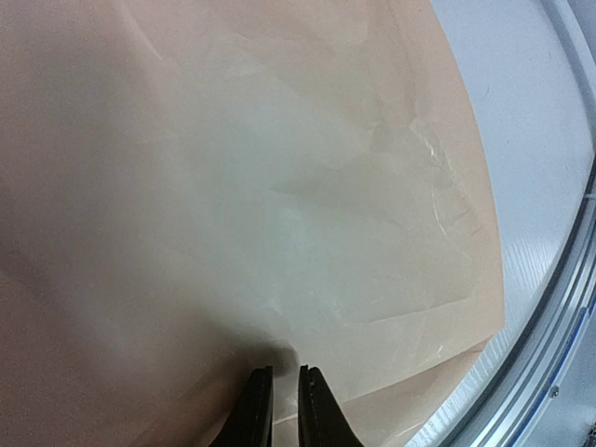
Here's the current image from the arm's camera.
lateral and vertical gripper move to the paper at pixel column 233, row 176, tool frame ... Left by 2 centimetres; up by 6 centimetres.
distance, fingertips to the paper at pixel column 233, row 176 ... 7 centimetres.
